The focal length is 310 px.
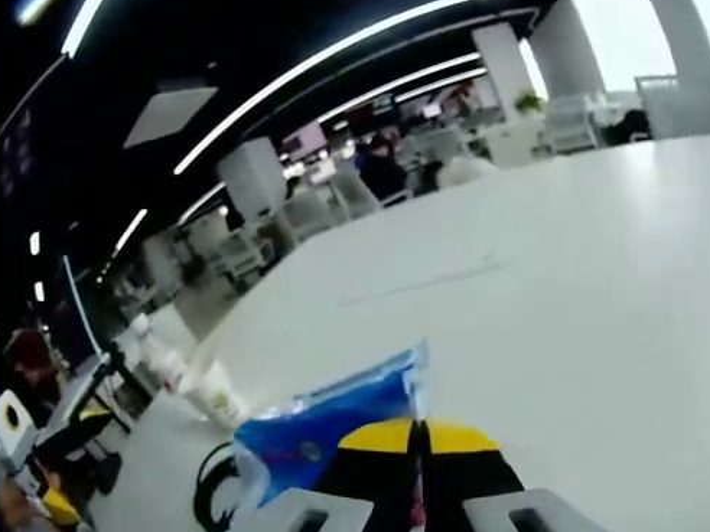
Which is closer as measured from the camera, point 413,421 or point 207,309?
point 413,421

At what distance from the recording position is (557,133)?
2271mm

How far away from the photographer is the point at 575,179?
0.544 meters

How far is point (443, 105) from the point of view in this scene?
16.288ft

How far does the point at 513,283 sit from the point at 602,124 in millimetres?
2801

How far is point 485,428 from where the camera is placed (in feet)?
0.629

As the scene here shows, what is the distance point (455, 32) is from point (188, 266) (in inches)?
261.00

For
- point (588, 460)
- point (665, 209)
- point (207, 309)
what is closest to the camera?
point (588, 460)

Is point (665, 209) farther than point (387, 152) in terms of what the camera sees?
No

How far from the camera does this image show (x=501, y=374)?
0.231m

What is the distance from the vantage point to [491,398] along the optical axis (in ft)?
0.700

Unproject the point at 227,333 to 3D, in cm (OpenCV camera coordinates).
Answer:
(-31.1, 15.4, 67.7)

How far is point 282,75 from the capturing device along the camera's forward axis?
3569mm

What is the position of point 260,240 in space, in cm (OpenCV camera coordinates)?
(-122.8, -34.0, 382.3)

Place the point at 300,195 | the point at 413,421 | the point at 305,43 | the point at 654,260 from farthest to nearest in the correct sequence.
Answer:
the point at 305,43, the point at 300,195, the point at 654,260, the point at 413,421

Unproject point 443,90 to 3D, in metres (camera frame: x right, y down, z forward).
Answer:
(1.488, -3.310, 4.842)

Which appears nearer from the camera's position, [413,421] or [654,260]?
[413,421]

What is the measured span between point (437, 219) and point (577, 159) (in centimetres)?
48.0

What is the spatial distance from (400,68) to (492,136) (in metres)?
3.474

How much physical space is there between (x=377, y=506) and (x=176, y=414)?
54.8 centimetres

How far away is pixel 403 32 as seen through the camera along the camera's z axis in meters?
3.831

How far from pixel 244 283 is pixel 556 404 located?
4.475 m

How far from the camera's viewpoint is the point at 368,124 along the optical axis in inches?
122.10
